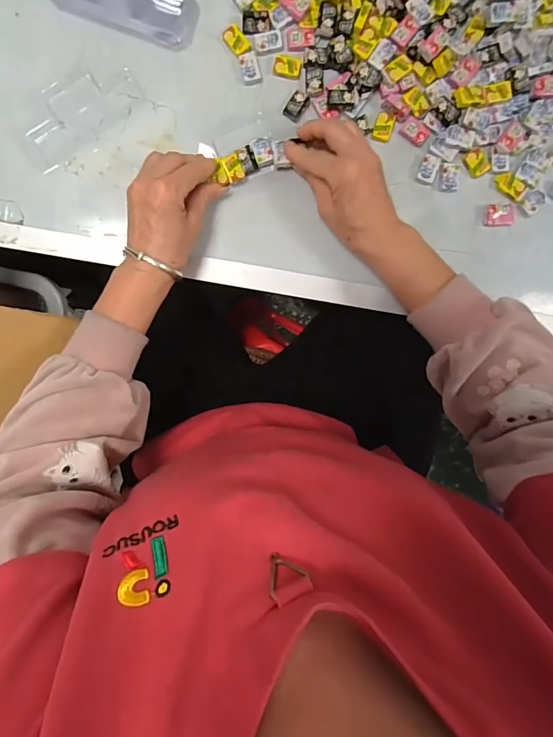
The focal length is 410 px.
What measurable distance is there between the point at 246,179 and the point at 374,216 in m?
0.13

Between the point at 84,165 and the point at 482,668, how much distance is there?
1.529ft

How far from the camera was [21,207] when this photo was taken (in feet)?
1.23

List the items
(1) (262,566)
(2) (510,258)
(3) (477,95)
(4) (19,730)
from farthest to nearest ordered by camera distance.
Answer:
(2) (510,258)
(3) (477,95)
(1) (262,566)
(4) (19,730)

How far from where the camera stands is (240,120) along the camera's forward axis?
0.38 m

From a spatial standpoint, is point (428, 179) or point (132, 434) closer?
point (132, 434)

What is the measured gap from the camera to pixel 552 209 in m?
0.42

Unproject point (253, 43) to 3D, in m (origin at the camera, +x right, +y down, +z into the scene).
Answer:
(-0.025, -0.319, 0.362)

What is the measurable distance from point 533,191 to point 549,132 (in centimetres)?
5.7

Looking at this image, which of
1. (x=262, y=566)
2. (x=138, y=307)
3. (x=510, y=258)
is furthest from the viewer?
(x=510, y=258)

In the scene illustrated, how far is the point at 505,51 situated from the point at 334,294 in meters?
0.27

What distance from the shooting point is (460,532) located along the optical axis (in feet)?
0.83

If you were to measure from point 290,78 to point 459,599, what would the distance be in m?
0.43

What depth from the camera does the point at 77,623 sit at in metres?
0.20

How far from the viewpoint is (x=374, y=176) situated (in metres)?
0.34

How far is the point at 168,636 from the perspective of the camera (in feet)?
0.67

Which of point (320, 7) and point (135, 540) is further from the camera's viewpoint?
point (320, 7)

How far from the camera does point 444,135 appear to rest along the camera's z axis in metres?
0.39

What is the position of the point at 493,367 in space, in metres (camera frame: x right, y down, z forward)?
(0.168, -0.006, 0.348)

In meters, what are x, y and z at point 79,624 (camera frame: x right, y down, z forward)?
(-0.096, 0.119, 0.201)

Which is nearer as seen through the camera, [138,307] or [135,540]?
[135,540]

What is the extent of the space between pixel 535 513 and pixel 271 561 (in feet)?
0.57

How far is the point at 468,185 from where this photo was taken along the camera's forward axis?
40.9 cm
